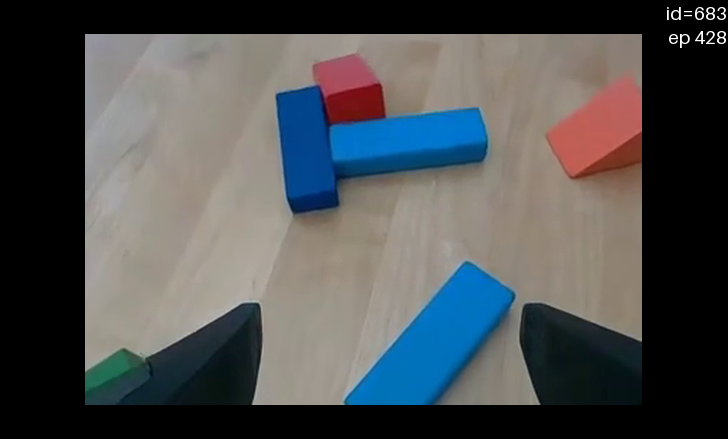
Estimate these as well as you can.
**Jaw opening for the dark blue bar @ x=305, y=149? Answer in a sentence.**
A grasp on the dark blue bar @ x=305, y=149 requires a jaw opening of about 1.0in.

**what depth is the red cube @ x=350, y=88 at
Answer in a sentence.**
The range from the camera to the red cube @ x=350, y=88 is 9.0in.

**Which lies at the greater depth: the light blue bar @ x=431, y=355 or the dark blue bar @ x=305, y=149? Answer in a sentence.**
Of the light blue bar @ x=431, y=355 and the dark blue bar @ x=305, y=149, the one with the larger depth is the dark blue bar.

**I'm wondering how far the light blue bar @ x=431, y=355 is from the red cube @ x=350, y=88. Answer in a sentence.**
Measured point to point, the red cube @ x=350, y=88 and the light blue bar @ x=431, y=355 are 5.4in apart.

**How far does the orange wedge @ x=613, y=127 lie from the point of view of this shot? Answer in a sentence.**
The z-distance from the camera to the orange wedge @ x=613, y=127 is 8.2in.

